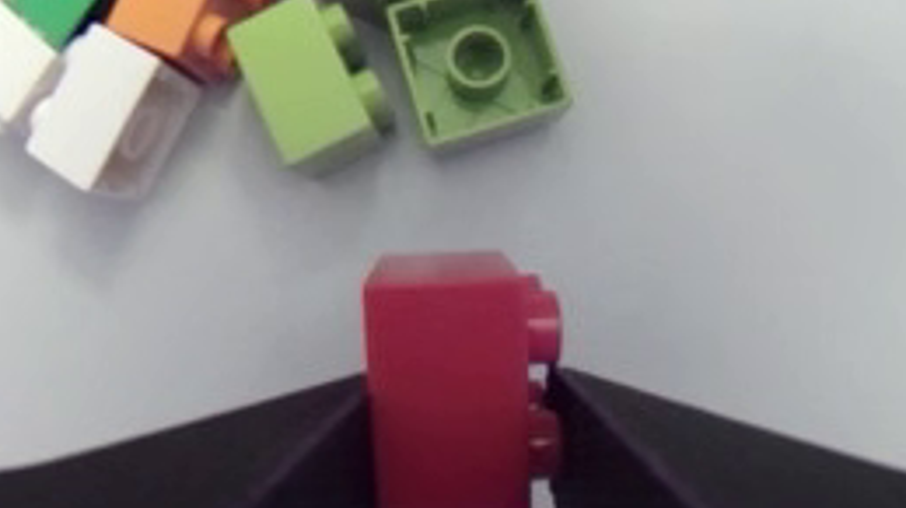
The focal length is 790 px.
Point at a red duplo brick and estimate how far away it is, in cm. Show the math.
Pixel: (466, 317)
Edge pixels: (369, 390), (536, 390)
Size in the image = 536 - 369 = 167 px
Real size ≈ 2.0 cm
Distance = focal length * real size / size in the image = 790 * 2.0 / 167 = 9.5 cm
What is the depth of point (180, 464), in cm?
6.0
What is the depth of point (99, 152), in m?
0.152
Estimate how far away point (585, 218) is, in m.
0.183
